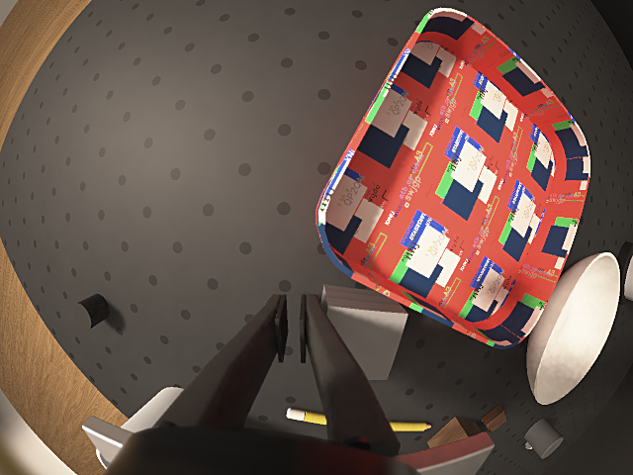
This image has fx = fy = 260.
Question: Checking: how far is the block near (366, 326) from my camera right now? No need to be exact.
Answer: 13 cm

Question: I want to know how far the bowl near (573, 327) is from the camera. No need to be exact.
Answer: 17 cm

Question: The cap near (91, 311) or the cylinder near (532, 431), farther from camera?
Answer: the cylinder

